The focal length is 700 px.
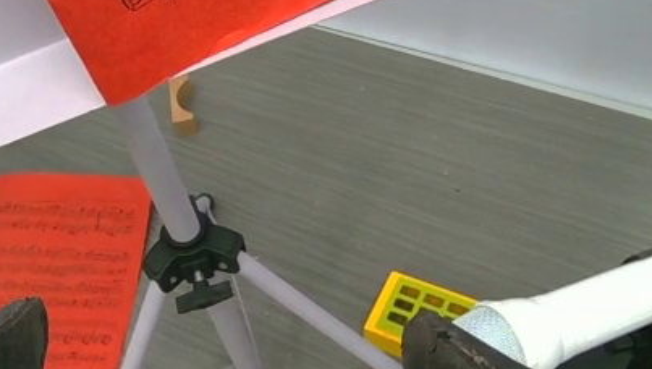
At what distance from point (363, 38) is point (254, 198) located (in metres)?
0.265

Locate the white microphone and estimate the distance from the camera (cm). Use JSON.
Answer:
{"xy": [644, 288], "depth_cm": 38.9}

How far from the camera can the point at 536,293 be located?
65.8cm

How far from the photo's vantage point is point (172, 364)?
63.9 centimetres

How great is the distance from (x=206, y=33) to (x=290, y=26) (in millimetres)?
27

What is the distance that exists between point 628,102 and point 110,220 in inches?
22.10

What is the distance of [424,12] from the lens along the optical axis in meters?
0.832

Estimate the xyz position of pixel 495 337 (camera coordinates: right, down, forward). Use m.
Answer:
(0.083, 0.076, 0.355)

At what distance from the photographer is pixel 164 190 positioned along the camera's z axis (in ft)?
1.214

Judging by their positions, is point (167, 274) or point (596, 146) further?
point (596, 146)

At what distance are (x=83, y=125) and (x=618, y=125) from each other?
601 millimetres

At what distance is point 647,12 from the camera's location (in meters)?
0.715

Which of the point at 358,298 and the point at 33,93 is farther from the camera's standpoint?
the point at 358,298

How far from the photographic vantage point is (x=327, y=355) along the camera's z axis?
63.5 cm

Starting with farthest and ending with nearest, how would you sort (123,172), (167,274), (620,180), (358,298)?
(123,172) → (620,180) → (358,298) → (167,274)

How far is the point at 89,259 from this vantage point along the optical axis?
71.2 cm

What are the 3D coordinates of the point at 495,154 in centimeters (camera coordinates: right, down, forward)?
(17.2, -2.9, 75.9)

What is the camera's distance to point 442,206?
2.377 feet
